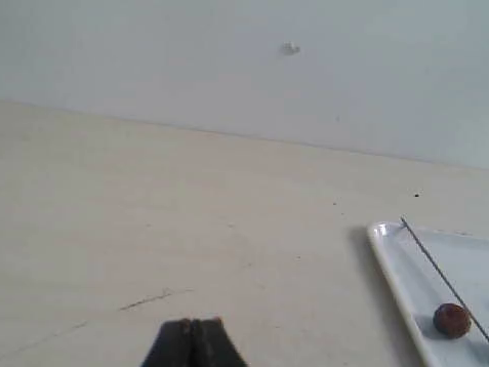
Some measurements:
If x were measured rightward from the left edge, which of the tray at 432,360 and the image centre would have the higher x, the object or the centre? -> the object
If the arm reached for the image centre instead of the tray at 432,360, which way would it be off from the tray at 432,360, left or right? -> left
